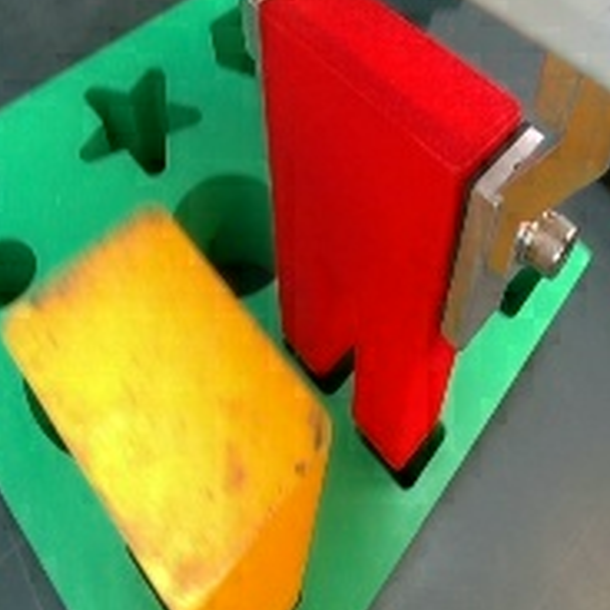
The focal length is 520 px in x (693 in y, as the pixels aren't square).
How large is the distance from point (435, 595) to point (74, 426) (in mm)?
182

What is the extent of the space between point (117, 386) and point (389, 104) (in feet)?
0.226

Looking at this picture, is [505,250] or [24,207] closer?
[505,250]

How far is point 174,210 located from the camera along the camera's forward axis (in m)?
0.231

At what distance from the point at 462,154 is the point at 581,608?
7.50 inches

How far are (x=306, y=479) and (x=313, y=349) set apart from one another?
0.359 feet

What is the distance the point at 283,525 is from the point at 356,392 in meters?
0.096

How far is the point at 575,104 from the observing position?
0.290ft

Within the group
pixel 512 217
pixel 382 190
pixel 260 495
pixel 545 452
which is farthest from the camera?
pixel 545 452

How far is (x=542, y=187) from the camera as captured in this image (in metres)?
0.097

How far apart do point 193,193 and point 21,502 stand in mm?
116

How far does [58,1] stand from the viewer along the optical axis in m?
0.316

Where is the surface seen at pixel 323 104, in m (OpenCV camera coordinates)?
(0.005, -0.036, 0.125)

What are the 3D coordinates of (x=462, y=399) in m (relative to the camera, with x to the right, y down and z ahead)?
(0.062, 0.028, 0.201)

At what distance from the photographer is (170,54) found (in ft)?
0.900

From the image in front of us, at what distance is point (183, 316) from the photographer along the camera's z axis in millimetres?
89

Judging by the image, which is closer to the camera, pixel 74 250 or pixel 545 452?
pixel 74 250

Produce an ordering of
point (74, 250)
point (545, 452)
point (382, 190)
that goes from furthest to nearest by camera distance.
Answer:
1. point (545, 452)
2. point (74, 250)
3. point (382, 190)

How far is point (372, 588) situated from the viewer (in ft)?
0.557

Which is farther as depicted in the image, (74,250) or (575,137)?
(74,250)

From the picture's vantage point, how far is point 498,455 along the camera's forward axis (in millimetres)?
245

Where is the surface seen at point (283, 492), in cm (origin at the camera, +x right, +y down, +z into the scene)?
(-0.3, 2.1, 7.7)

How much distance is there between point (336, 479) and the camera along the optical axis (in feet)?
0.606
